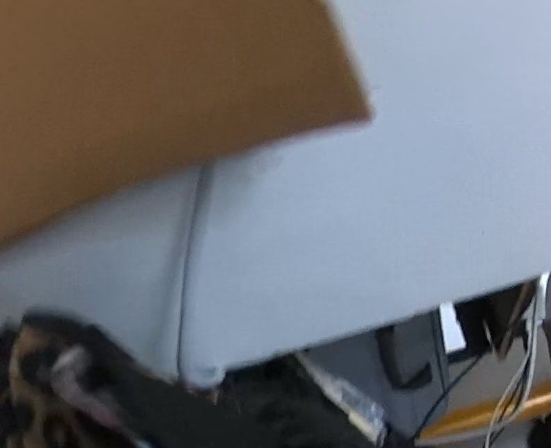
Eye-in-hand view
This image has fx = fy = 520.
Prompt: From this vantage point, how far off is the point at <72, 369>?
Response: 0.153 m

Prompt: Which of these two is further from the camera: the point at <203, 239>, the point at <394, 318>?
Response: the point at <394, 318>

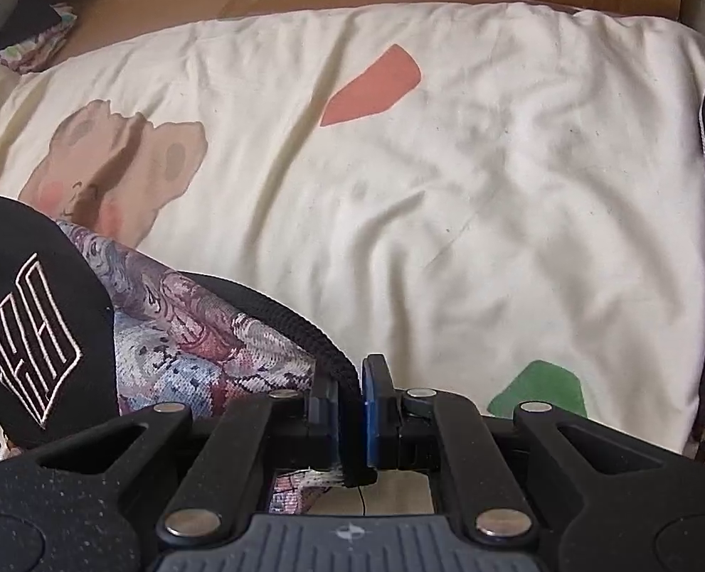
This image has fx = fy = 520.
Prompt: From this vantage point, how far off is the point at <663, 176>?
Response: 0.252 m

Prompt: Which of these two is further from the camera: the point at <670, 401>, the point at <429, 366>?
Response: the point at <429, 366>

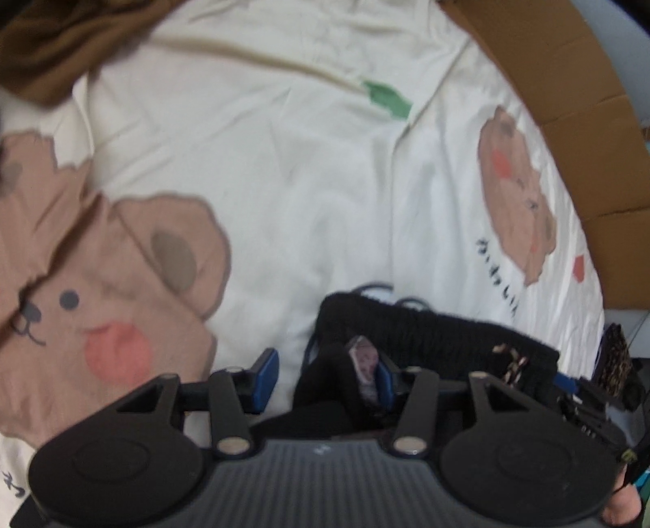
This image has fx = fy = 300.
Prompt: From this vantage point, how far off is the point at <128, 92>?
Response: 0.129 m

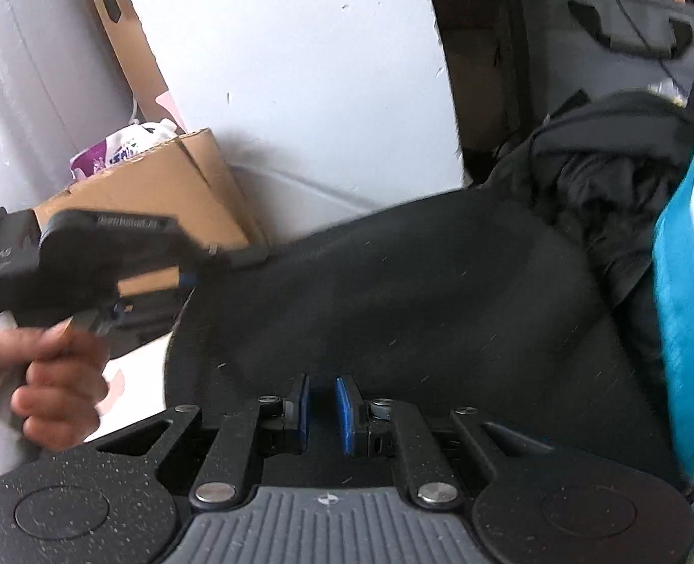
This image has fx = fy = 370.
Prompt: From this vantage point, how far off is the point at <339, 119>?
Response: 0.315 m

